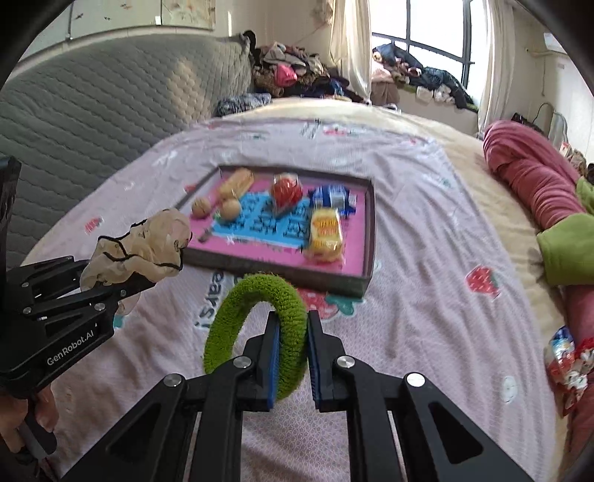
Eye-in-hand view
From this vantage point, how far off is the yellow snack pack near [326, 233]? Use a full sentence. Measured from the camera, the yellow snack pack near [326, 233] is 27.8 centimeters away.
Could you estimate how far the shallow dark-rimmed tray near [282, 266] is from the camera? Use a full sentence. As far as I can tell, the shallow dark-rimmed tray near [282, 266] is 24.5 centimeters from the camera.
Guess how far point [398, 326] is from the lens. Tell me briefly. Point [398, 326] sits 21.3 centimeters from the camera.
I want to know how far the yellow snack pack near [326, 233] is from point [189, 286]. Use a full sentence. The distance from the yellow snack pack near [326, 233] to point [189, 286] is 18.2 centimeters.
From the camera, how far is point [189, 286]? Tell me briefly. Measured from the camera, point [189, 286] is 26.0 centimeters away.
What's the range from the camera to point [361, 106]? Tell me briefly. The scene depth at point [361, 106] is 116.1 centimeters.
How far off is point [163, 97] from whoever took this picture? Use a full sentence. The estimated depth of point [163, 97] from the camera is 67.2 centimeters.
